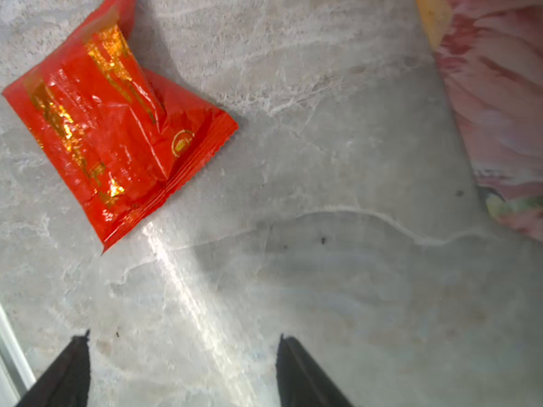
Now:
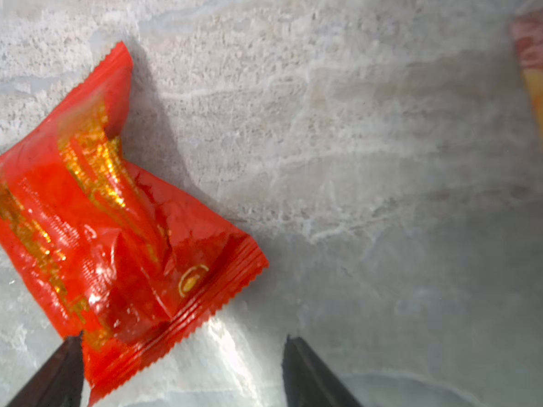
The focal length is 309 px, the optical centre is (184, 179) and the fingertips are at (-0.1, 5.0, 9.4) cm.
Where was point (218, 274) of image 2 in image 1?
[202, 141]
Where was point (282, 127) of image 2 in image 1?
[247, 31]
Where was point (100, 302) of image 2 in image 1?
[112, 164]
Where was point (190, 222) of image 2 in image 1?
[180, 100]
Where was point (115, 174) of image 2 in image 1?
[125, 58]
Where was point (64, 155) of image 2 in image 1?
[87, 48]
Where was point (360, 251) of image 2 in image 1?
[305, 118]
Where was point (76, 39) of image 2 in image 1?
out of view
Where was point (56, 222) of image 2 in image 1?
[79, 104]
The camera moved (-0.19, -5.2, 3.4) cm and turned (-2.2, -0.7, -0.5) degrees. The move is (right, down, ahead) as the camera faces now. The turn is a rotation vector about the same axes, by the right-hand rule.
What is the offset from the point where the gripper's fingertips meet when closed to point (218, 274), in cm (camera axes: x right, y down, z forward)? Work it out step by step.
Match in image 1: (202, 141)
Lens distortion: small
With the camera's turn undone = (202, 141) rotated by (2.2, 0.7, 0.5) degrees = (206, 129)
Parallax in y = 129 - 274 = -145 px
Pixels from centre = 129 - 179 = -50 px
Depth = (focal length × move down - pixels from centre × move ahead) / parallax = (309 × (-5.2) - (-50) × 3.4) / (-145) = (-1606.8 - (-170)) / (-145) = -1436.8 / (-145) = 9.9 cm
Right of the camera ≈ 1.1 cm
Down from the camera ≈ 2.9 cm
Offset = (right, down, depth) - fingertips = (1.1, 2.9, 9.9) - (-0.1, 5.0, 9.4) = (1.2, -2.1, 0.5) cm
Between the fingers? maybe
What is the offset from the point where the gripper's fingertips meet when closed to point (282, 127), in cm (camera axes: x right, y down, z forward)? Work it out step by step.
Match in image 1: (247, 31)
Lens distortion: small
With the camera's turn undone = (247, 31) rotated by (2.2, 0.7, 0.5) degrees = (254, 16)
Parallax in y = 16 - 127 = -111 px
Pixels from centre = 16 - 179 = -163 px
Depth = (focal length × move down - pixels from centre × move ahead) / parallax = (309 × (-5.2) - (-163) × 3.4) / (-111) = (-1606.8 - (-554.2)) / (-111) = -1052.6 / (-111) = 9.5 cm
Right of the camera = (x - centre x) × depth / focal length = (282 - 184) × 9.5 / 309 = 3.0 cm
Down from the camera = (y - centre y) × depth / focal length = (127 - 179) × 9.5 / 309 = -1.6 cm
Offset = (right, down, depth) - fingertips = (3.0, -1.6, 9.5) - (-0.1, 5.0, 9.4) = (3.1, -6.6, 0.1) cm
Between the fingers? no
